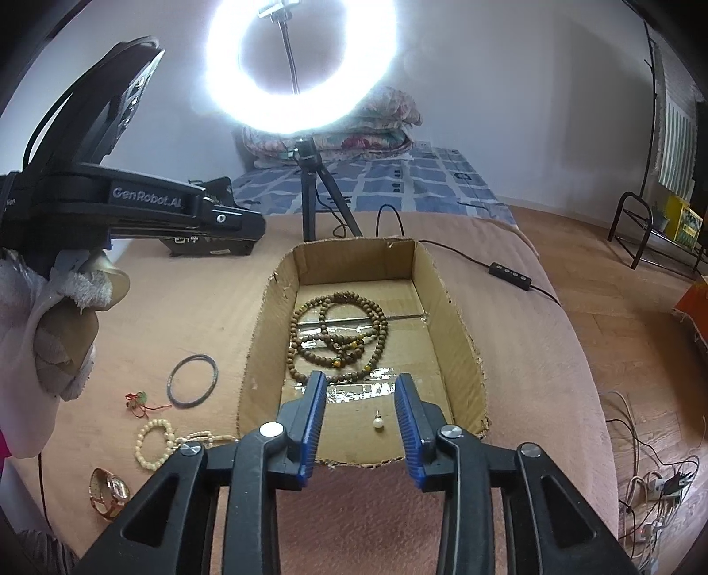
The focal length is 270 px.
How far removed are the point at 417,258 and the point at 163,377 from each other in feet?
1.143

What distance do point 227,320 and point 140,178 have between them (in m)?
0.287

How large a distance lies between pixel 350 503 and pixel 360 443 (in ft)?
0.172

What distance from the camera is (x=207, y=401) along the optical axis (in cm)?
24.1

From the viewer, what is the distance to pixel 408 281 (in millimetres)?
356

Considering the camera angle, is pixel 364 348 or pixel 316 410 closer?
pixel 316 410

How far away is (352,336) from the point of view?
0.930 ft

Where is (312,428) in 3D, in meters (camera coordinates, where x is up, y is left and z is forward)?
(-0.039, 0.014, 0.080)

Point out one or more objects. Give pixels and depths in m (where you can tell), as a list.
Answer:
- pale bead bracelet (153,445)
- box (460,336): 0.217 m
- watch (109,493)
- brown bead necklace (339,336)
- red-corded charm (140,399): 0.235 m
- bed (177,310): 0.354 m

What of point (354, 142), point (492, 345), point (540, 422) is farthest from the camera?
point (354, 142)

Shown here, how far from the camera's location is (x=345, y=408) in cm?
22.9

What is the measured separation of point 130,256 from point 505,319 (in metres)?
0.818

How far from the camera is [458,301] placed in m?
0.333

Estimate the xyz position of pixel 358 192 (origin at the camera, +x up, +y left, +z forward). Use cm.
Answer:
(31.4, -0.6, 69.5)

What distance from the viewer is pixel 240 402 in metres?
0.171

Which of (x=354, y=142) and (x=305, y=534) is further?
(x=354, y=142)

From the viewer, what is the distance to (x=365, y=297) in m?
0.338

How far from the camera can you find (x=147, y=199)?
0.231 feet
